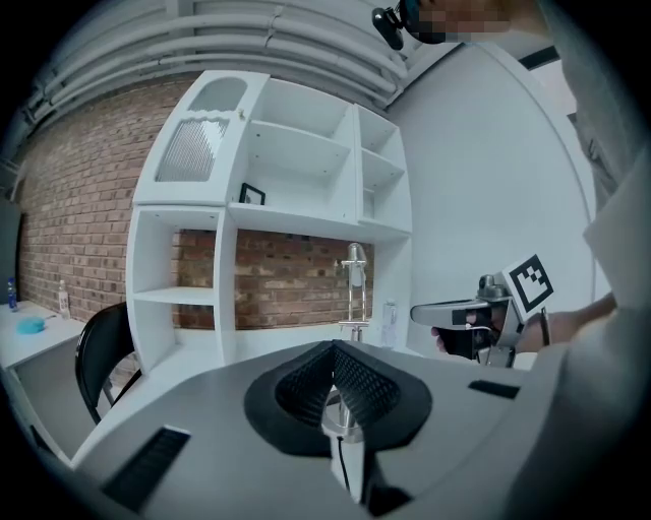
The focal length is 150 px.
So how far away from us is the surface at (295, 322) in this picture? Round it.
Answer: Around 0.71 metres
Tell me if the surface at (363, 373) is farther away than the surface at (229, 269). Return a boolean.
Answer: False
Who's farther from the camera here, the surface at (219, 335) or the surface at (203, 270)?
Answer: The surface at (203, 270)
I'd like the distance from the camera to the surface at (383, 353). Round it.
Answer: Around 0.08 metres
In three-dimensional space, how far apart are the surface at (203, 270) and the surface at (363, 373)? Round it.
Answer: Around 0.74 metres
Could you estimate how far the surface at (458, 246) is from the camera? Round it.
Answer: Around 0.67 metres
Work out how far the surface at (383, 353) is from the surface at (219, 335). Round it.
Answer: Around 0.42 metres
